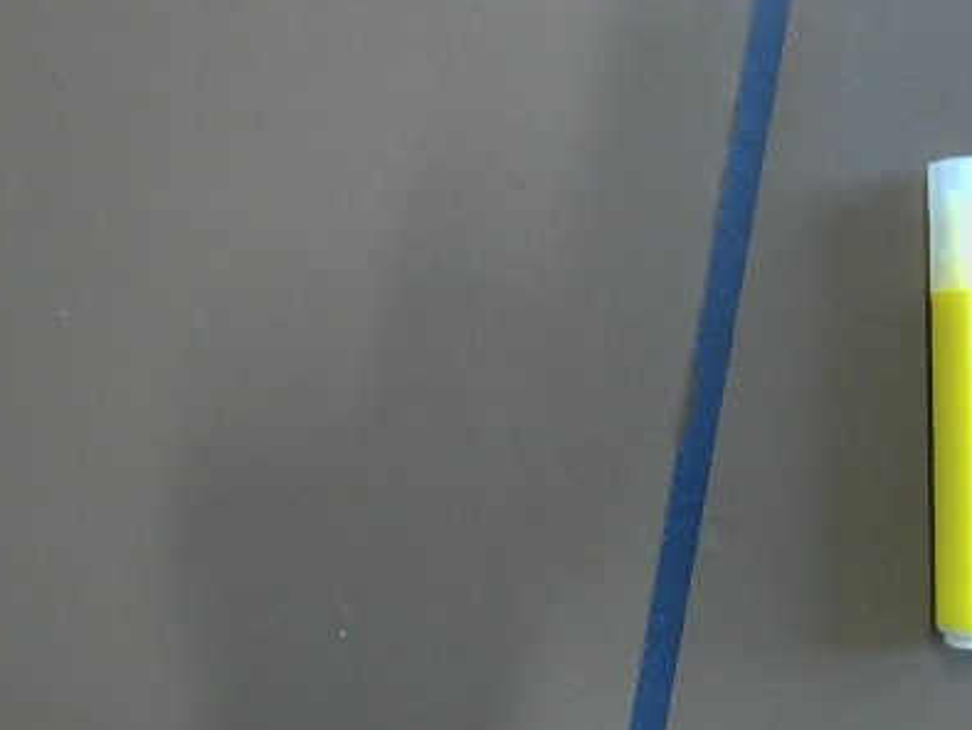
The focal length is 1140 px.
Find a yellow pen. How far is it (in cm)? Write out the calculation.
Pixel: (958, 178)
Edge pixels: (958, 159), (968, 649)
Size in pixels = √((968 - 958)² + (649 - 159)²) = 490 px
Actual size ≈ 13.3 cm
Distance from the camera = focal length · actual size / size in pixels = 1140 · 13.3 / 490 = 30.9 cm
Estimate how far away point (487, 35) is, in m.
0.336
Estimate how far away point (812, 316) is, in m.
0.322
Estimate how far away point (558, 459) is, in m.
0.333
